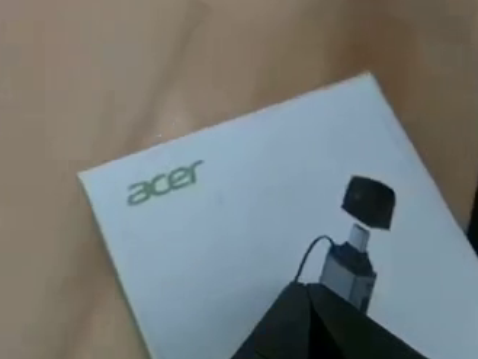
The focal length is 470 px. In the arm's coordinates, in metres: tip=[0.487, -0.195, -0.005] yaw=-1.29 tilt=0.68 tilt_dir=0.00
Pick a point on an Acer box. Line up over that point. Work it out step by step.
Acer box: at (269, 227)
Spot straight below the gripper: (301, 298)
Gap right in the image ≈ -0.011 m
Gap up in the image ≈ 0.013 m
Image right, in the arm's axes = (cos(yaw), sin(yaw)) = (cos(-1.29), sin(-1.29)) = (0.277, -0.961)
Image up, in the arm's axes = (-sin(yaw), cos(yaw)) = (0.961, 0.277)
Move = gap right * image right + gap up * image up = -0.011 * (0.277, -0.961) + 0.013 * (0.961, 0.277) = (0.009, 0.014) m
Target = tip + move = (0.487, -0.195) + (0.009, 0.014) = (0.496, -0.181) m
Length of the move = sqrt(0.009^2 + 0.014^2) = 0.017 m
Lined up before moving (within 0.02 m)? 0.017 < 0.02, so yes
